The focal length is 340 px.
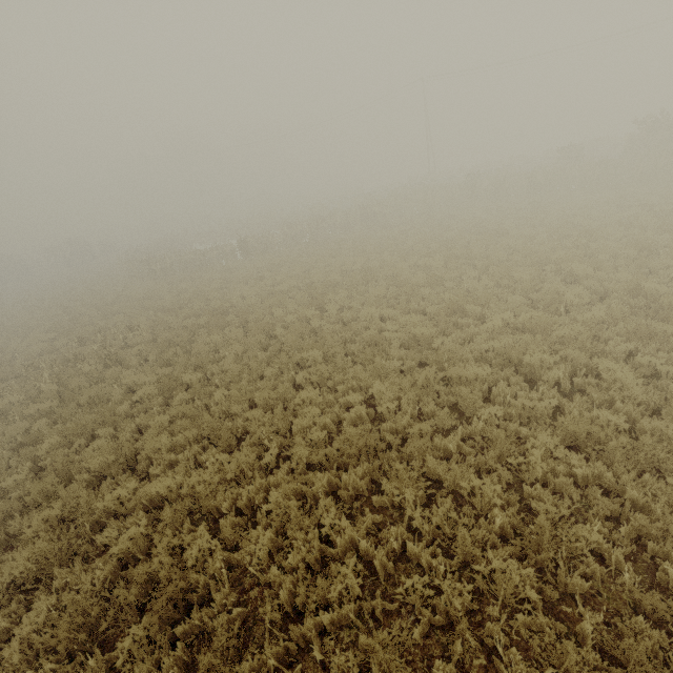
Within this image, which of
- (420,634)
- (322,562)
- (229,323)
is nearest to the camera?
(420,634)

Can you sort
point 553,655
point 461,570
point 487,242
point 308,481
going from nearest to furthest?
point 553,655 → point 461,570 → point 308,481 → point 487,242

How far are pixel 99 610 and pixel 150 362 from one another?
346 inches

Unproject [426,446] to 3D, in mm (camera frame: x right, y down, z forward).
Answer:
(1541, 1883, 5766)

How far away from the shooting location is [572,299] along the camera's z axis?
9.12 m

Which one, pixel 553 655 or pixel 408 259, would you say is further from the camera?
pixel 408 259

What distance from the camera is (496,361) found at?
25.8 feet

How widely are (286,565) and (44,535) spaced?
4.24 metres

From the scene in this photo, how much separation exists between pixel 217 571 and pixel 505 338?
776 centimetres

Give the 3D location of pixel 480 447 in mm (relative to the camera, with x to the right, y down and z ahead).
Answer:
(2603, 2012, 6102)

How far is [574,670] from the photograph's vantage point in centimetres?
321

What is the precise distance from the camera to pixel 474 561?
4.32 m

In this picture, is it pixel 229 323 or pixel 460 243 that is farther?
pixel 460 243

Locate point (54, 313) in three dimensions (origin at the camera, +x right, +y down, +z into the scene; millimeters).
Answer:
(-18604, -1490, 22172)

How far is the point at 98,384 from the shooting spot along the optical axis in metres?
10.9

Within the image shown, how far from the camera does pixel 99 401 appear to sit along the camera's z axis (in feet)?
33.3

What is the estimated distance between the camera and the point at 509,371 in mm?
7340

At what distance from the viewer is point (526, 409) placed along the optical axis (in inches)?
250

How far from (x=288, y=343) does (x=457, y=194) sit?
22.1 metres

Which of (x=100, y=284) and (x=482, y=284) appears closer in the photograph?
(x=482, y=284)

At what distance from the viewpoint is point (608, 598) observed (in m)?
3.87

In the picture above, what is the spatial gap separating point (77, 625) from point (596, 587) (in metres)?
6.67
